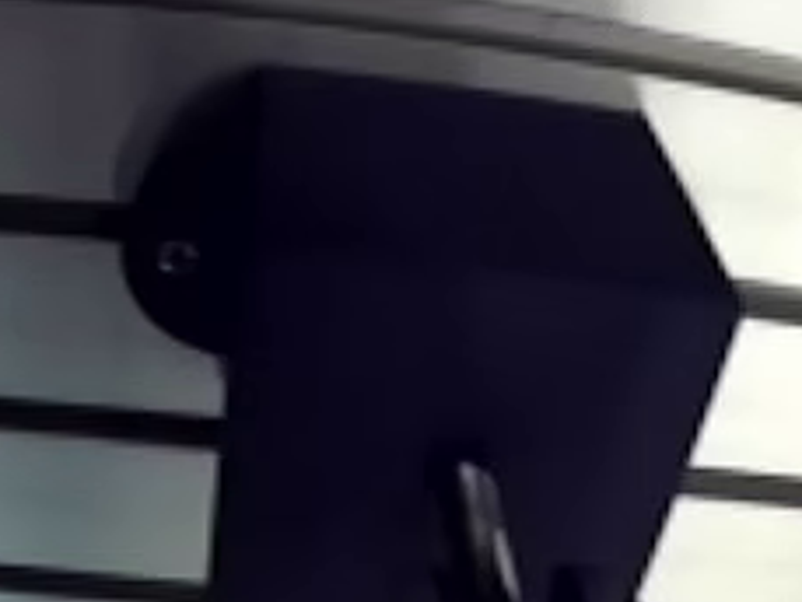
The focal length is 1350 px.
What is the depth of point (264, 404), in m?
0.201
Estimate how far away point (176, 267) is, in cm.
25.2
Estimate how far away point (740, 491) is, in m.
0.305
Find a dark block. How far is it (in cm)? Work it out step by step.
Position in the image: (471, 295)
Edges: (227, 354), (736, 310)
Span in the image = √((736 - 227)² + (354 - 310)²) = 511 px
Physical span ≈ 7.6 cm
Depth = focal length · physical span / span in the image = 1350 · 7.6 / 511 = 20.1 cm
